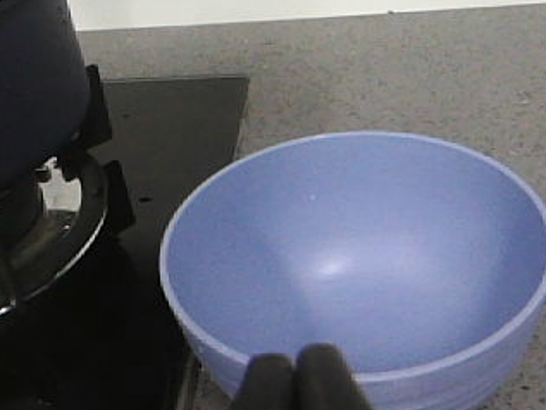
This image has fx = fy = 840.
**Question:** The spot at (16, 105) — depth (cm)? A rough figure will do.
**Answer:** It's roughly 38 cm from the lens.

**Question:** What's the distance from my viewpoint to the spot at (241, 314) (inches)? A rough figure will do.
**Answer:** Depth: 14 in.

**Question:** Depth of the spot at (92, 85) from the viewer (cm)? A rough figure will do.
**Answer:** The depth is 49 cm.

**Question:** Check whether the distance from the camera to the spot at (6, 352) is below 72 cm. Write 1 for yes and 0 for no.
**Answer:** 1

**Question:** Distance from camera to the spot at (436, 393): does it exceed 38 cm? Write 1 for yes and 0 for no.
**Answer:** 0

